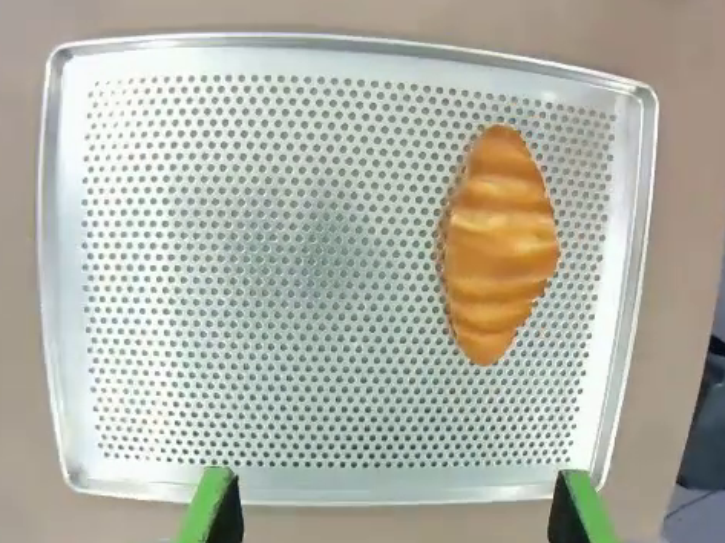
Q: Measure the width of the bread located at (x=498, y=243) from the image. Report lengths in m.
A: 0.071 metres
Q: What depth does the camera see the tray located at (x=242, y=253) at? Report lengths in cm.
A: 33.4 centimetres
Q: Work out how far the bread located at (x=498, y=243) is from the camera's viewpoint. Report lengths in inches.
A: 12.1 inches
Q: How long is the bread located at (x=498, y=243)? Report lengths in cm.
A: 12.8 centimetres
